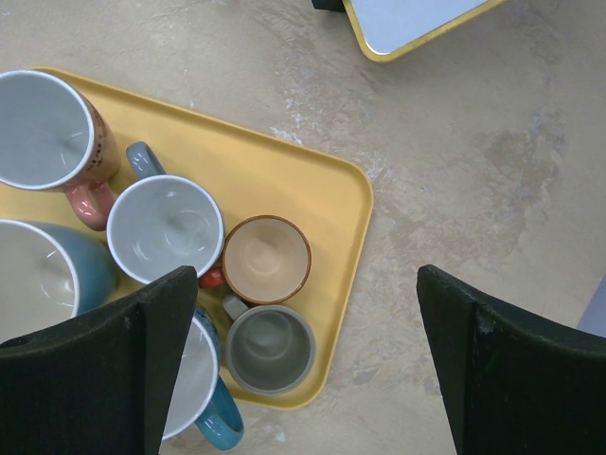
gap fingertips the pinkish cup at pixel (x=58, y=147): 24.1 centimetres
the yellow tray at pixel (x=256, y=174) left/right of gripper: Left
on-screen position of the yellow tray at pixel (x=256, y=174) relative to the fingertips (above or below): Above
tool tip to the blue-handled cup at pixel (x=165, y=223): 15.5 centimetres
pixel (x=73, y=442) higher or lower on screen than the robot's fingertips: Lower
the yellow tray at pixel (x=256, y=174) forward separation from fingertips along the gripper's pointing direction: 15.9 centimetres
